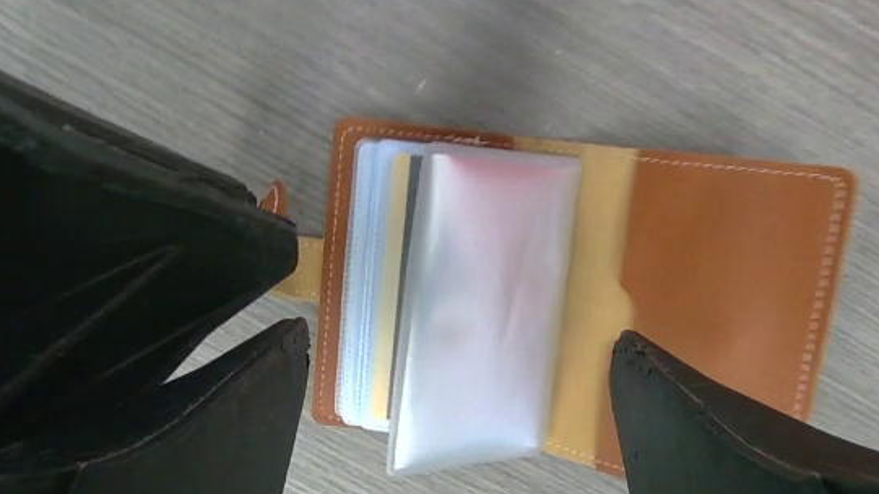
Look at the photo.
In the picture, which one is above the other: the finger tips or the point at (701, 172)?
the point at (701, 172)
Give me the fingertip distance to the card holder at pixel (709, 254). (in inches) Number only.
3.2
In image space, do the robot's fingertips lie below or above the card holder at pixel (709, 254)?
below
